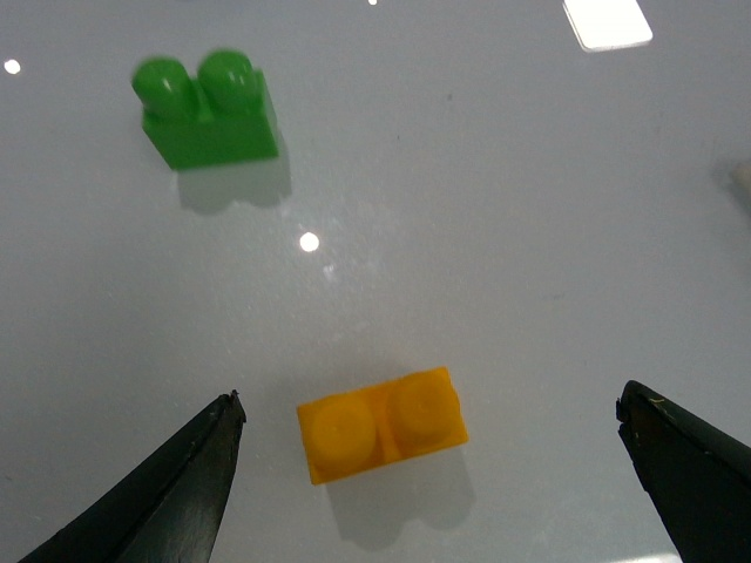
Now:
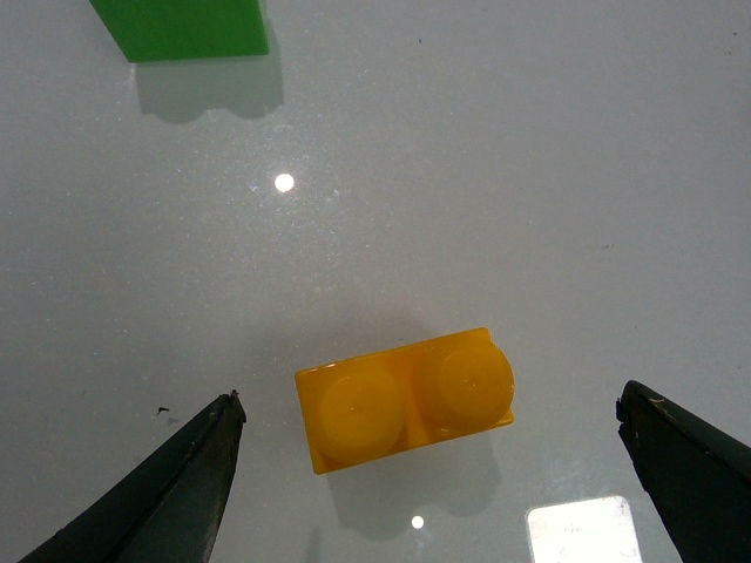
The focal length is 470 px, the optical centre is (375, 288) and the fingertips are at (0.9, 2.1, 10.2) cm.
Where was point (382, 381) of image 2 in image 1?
[358, 408]
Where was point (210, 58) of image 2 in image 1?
[234, 162]
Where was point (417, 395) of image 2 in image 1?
[390, 422]
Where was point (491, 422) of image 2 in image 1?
[441, 438]
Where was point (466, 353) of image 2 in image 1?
[421, 384]
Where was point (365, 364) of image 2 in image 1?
[348, 397]
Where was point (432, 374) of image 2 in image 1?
[395, 402]
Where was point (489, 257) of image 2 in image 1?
[459, 309]
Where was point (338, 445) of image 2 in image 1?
[326, 457]
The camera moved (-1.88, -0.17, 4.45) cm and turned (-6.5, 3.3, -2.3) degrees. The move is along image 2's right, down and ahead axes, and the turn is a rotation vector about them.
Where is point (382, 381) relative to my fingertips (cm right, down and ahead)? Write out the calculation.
Same point in image 1: (358, 408)
Lens distortion: small
With the camera's turn undone = (358, 408) rotated by (6.5, -3.3, 2.3) degrees = (328, 352)
Disparity in x = 328 - 382 = -54 px
Pixels from centre = 328 - 375 = -47 px
Depth = (focal length * move right - pixels from centre * move ahead) / disparity = (470 * (-1.88) - (-47) * 4.45) / (-54) = (-883.6 - (-209.15)) / (-54) = -674.45 / (-54) = 12.5 cm
Right of the camera = (x - centre x) * depth / focal length = (382 - 375) * 12.5 / 470 = 0.2 cm
Down from the camera = (y - centre y) * depth / focal length = (381 - 288) * 12.5 / 470 = 2.5 cm
From the fingertips = (right, down, depth) - fingertips = (0.2, 2.5, 12.5) - (0.9, 2.1, 10.2) = (-0.7, 0.4, 2.3) cm
Between the fingers? no
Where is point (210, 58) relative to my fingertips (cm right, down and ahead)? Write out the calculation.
Same point in image 1: (234, 162)
Lens distortion: small
With the camera's turn undone = (234, 162) rotated by (6.5, -3.3, 2.3) degrees = (204, 93)
Disparity in y = 93 - 58 = 35 px
Pixels from centre = 93 - 288 = -195 px
Depth = (focal length * move down - pixels from centre * move ahead) / disparity = (470 * (-0.17) - (-195) * 4.45) / 35 = (-79.9 - (-867.75)) / 35 = 787.85 / 35 = 22.5 cm
Right of the camera = (x - centre x) * depth / focal length = (210 - 375) * 22.5 / 470 = -7.9 cm
Down from the camera = (y - centre y) * depth / focal length = (58 - 288) * 22.5 / 470 = -11.0 cm
From the fingertips = (right, down, depth) - fingertips = (-7.9, -11.0, 22.5) - (0.9, 2.1, 10.2) = (-8.8, -13.1, 12.3) cm
Between the fingers? no
